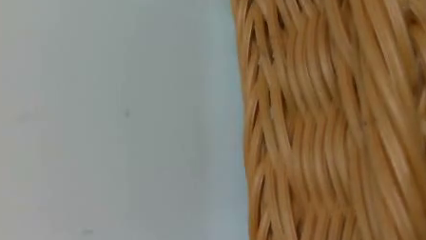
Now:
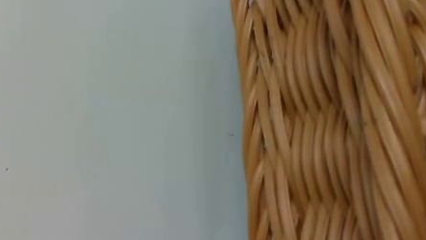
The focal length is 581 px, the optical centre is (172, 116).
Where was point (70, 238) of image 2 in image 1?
out of view
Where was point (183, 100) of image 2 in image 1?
[12, 196]
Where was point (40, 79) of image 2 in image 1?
out of view
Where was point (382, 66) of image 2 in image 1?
moved
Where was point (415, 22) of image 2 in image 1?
moved
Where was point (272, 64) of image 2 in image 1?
moved
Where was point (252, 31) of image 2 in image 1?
moved
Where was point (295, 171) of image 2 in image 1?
moved
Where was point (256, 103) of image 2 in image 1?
moved
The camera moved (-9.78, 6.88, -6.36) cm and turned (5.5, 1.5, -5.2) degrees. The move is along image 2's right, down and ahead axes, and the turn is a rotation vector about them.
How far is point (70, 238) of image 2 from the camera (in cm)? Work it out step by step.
Same point in image 1: out of view, so can't triangulate
Depth by eye ≈ 28.2 cm
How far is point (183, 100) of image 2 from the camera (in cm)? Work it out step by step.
Same point in image 1: (12, 196)
Lens distortion: small
With the camera's turn undone = (12, 196) rotated by (-5.5, -1.5, 5.2) degrees = (-17, 239)
Parallax in x = -17 - 183 = -200 px
Pixels from centre = -17 - 172 = -189 px
Depth = (focal length * move right - pixels from centre * move ahead) / parallax = (581 * (-9.78) - (-189) * (-6.36)) / (-200) = (-5682.18 - 1202.04) / (-200) = -6884.22 / (-200) = 34.4 cm
